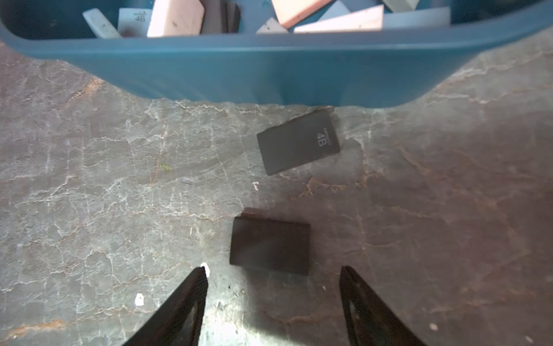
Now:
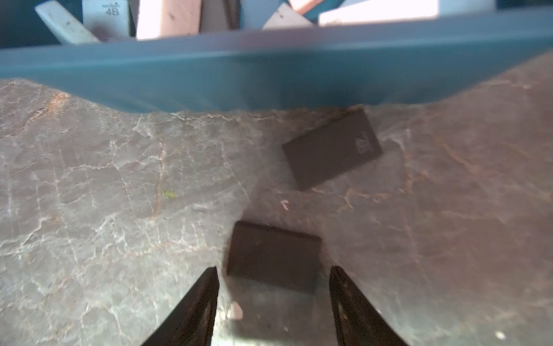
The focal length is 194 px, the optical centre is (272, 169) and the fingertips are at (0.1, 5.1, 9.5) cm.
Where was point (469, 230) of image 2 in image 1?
[415, 226]
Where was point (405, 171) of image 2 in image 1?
[362, 167]
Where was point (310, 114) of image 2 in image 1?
[287, 111]
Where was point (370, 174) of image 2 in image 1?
[331, 166]
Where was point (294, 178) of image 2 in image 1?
[263, 163]
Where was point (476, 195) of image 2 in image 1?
[425, 196]
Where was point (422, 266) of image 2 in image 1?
[368, 253]
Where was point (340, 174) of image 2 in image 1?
[304, 163]
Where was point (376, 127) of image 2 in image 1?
[340, 126]
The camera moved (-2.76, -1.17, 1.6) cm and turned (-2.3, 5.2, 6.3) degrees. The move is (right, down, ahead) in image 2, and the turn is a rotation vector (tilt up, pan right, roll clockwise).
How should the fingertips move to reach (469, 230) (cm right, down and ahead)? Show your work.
Same point in image 1: (415, 226)
Lens distortion: small
Without the rotation = (415, 226) rotated by (2.3, -5.2, -6.3) degrees = (393, 201)
Parallax in x = 393 − 469 = -76 px
Pixels from centre = 393 − 272 = 121 px
Depth = (focal length × move right − pixels from centre × move ahead) / parallax = (194 × (-2.76) − 121 × 1.6) / (-76) = (-535.44 − 193.6) / (-76) = -729.04 / (-76) = 9.6 cm
Right of the camera ≈ 9.8 cm
Down from the camera ≈ 2.8 cm
Offset = (right, down, depth) − fingertips = (9.8, 2.8, 9.6) − (0.1, 5.1, 9.5) = (9.7, -2.3, 0.1) cm
Between the fingers? no
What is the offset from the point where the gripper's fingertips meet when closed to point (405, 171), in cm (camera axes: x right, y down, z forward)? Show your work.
Same point in image 1: (362, 167)
Lens distortion: small
Without the rotation = (362, 167) rotated by (2.3, -5.2, -6.3) degrees = (340, 151)
Parallax in x = 340 − 405 = -65 px
Pixels from centre = 340 − 272 = 68 px
Depth = (focal length × move right − pixels from centre × move ahead) / parallax = (194 × (-2.76) − 68 × 1.6) / (-65) = (-535.44 − 108.8) / (-65) = -644.24 / (-65) = 9.9 cm
Right of the camera = (x − centre x) × depth / focal length = (405 − 272) × 9.9 / 194 = 6.8 cm
Down from the camera = (y − centre y) × depth / focal length = (171 − 169) × 9.9 / 194 = 0.1 cm
Offset = (right, down, depth) − fingertips = (6.8, 0.1, 9.9) − (0.1, 5.1, 9.5) = (6.7, -5.0, 0.4) cm
Between the fingers? no
